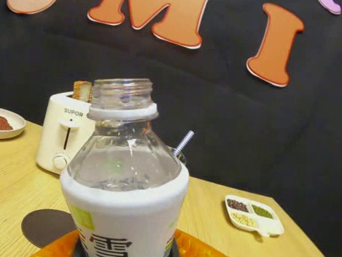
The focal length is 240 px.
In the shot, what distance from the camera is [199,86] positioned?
61.1 centimetres

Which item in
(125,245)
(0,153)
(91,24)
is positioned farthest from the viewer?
(91,24)

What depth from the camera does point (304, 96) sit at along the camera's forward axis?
0.63m

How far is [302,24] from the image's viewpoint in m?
0.59

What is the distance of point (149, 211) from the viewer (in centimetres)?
8.3

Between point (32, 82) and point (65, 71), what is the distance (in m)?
0.12

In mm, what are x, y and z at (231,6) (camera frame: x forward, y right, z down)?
(570, 188, -389)

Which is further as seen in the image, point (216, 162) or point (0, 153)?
point (216, 162)

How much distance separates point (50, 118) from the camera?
0.35m

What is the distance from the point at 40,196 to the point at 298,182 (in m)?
0.73

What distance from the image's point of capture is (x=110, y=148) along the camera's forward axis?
0.09 metres

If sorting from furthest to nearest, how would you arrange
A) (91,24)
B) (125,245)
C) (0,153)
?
1. (91,24)
2. (0,153)
3. (125,245)

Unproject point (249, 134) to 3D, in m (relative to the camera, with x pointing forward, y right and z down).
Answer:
(0.646, 0.225, 0.018)

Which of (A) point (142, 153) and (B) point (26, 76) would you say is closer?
(A) point (142, 153)

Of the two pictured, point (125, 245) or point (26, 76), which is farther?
point (26, 76)

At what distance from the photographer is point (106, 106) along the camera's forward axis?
88 millimetres

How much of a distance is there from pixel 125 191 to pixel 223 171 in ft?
2.04

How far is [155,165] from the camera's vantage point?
9.1 cm

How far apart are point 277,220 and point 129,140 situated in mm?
530

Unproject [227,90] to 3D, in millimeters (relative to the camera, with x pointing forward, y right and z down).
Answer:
(617, 154, -116)

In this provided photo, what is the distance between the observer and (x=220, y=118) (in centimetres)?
63.2

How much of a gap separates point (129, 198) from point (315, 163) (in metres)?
0.78

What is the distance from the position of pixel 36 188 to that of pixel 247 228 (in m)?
0.39
